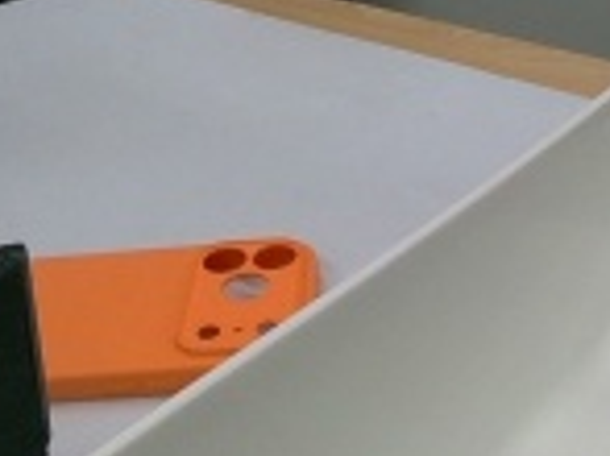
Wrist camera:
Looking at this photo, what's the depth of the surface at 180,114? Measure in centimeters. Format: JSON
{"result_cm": 50.3}

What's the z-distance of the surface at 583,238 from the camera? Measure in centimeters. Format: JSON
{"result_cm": 26.1}

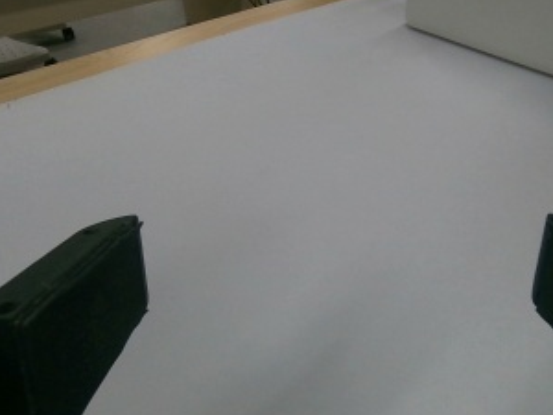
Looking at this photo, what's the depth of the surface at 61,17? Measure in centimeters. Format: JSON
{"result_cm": 123.5}

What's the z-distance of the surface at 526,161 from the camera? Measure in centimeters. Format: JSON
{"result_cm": 26.1}

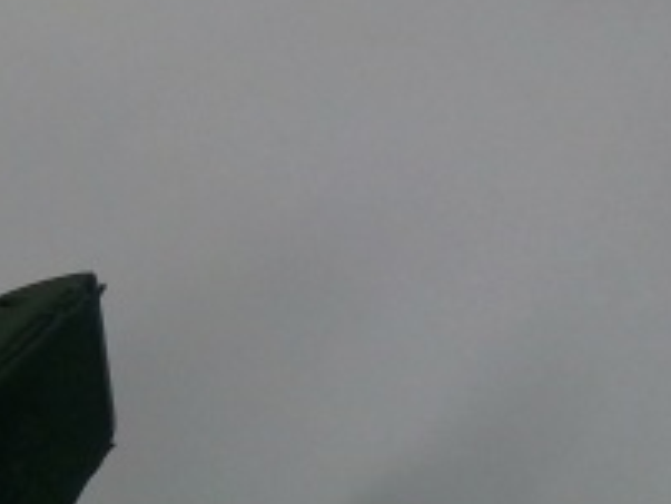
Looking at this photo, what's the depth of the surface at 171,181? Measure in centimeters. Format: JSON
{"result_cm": 22.6}

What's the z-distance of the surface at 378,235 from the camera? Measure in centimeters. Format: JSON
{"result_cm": 20.5}

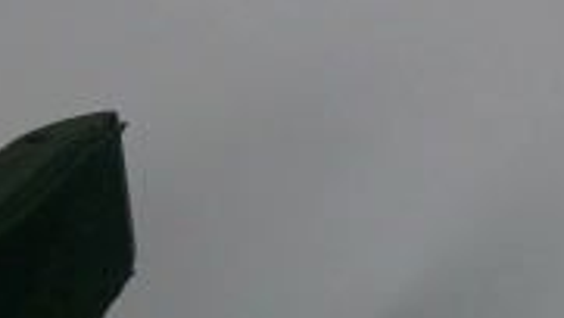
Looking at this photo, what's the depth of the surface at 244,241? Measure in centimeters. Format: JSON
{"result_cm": 17.7}

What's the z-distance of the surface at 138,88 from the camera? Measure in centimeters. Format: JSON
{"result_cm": 21.6}

